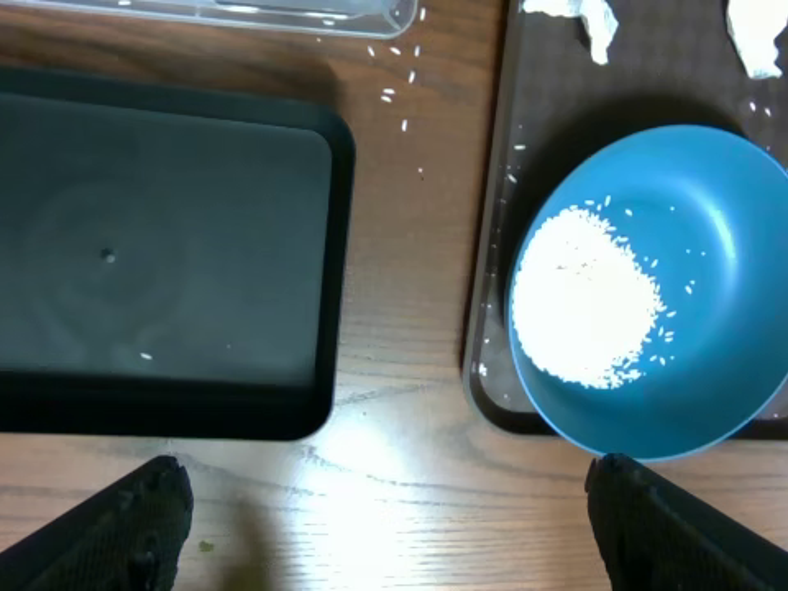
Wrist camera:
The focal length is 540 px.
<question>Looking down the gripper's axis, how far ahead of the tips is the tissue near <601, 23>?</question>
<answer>288 mm.</answer>
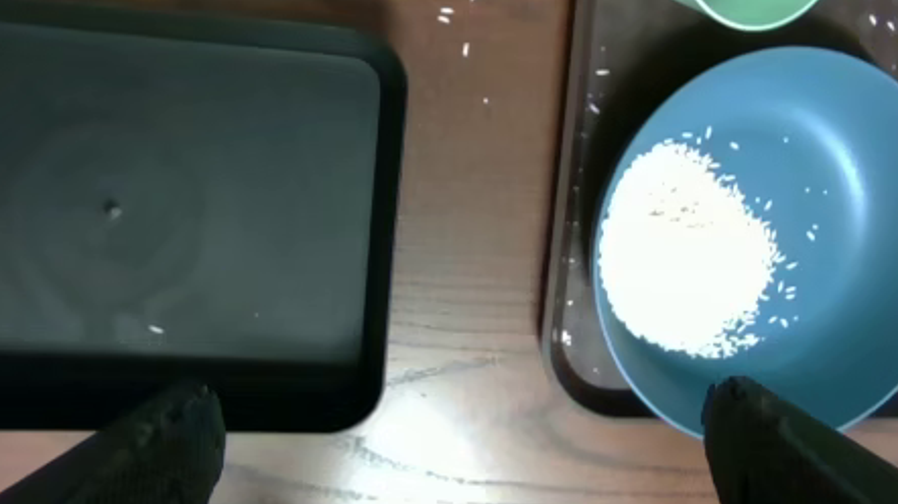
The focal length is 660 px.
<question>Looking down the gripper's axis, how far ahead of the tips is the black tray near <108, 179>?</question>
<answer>207 mm.</answer>
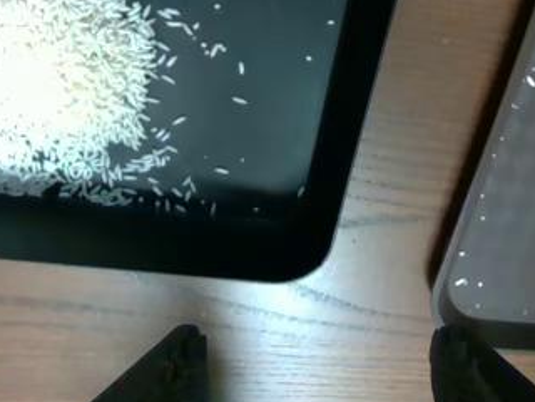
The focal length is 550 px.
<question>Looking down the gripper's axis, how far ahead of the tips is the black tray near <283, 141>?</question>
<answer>178 mm.</answer>
